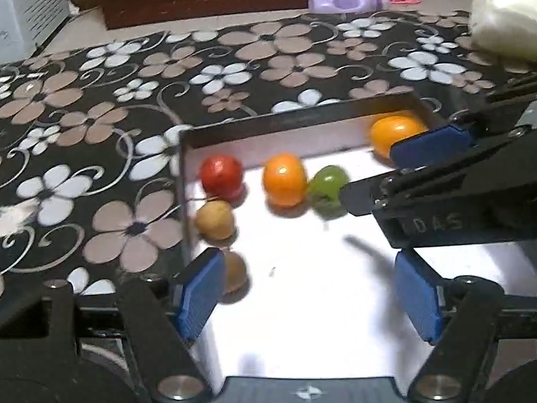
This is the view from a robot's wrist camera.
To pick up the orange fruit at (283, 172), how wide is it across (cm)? 2.7cm
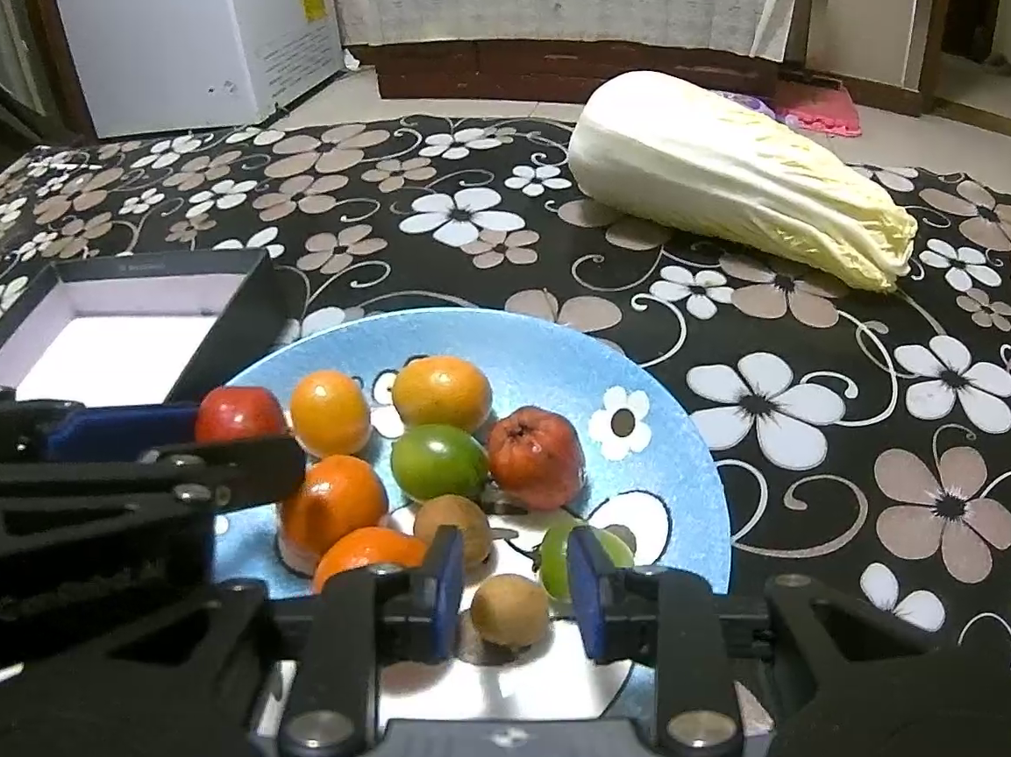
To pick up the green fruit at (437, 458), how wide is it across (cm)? 3.3cm
